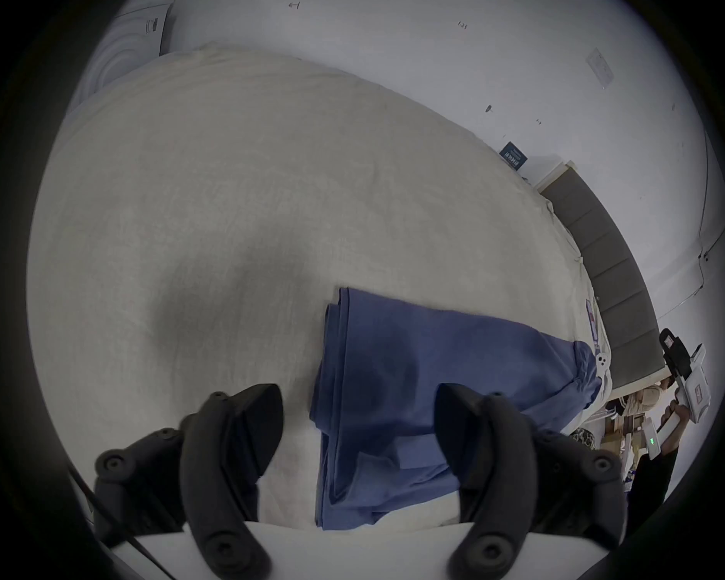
Prompt: How far back from the lens is the spot at pixel x=376, y=156, in millimetres?
Response: ~253mm.

Prompt: Say the depth of the spot at pixel x=273, y=407. Answer in millimetres.
Response: ~92mm.

Prompt: How much depth separates the spot at pixel x=279, y=312 from the spot at pixel x=379, y=293, in millimetres?
Response: ~37mm.

Prompt: Camera distance of the spot at pixel x=395, y=218, in millimetres?
Response: ~213mm.

Prompt: What's the camera depth reading for the spot at pixel x=239, y=321, in millimetres?
Response: ~117mm.

Prompt: How far away does the spot at pixel x=504, y=411 sit from the point where this was shot, in millimetres?
Response: ~62mm.

